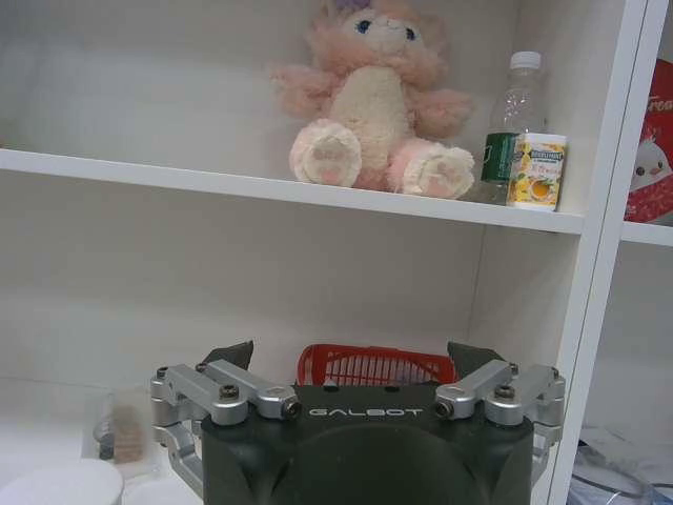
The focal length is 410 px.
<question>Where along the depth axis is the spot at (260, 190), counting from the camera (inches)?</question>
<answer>Around 14.8 inches.</answer>
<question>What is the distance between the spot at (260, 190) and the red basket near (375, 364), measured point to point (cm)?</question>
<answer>36.9 centimetres or so.</answer>
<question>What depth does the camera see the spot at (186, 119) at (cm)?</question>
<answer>59.7 centimetres, roughly.</answer>
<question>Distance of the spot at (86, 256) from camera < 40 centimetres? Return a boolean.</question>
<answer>false</answer>
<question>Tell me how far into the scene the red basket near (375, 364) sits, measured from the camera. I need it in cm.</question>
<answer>It's roughly 63.4 centimetres from the lens.</answer>
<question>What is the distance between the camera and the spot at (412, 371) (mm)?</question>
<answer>Roughly 636 millimetres.</answer>
